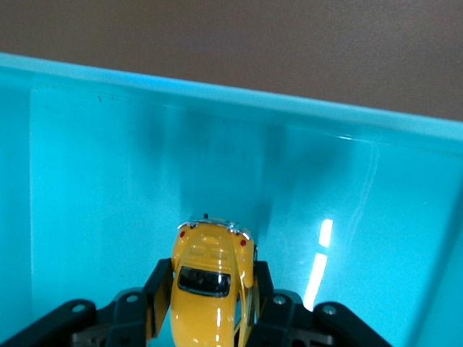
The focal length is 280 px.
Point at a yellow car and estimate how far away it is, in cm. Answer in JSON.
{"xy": [213, 258], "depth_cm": 13.5}
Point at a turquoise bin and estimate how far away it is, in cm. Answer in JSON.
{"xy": [346, 193], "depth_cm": 17.3}
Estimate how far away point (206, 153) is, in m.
0.186
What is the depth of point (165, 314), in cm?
14.1
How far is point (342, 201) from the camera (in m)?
0.174
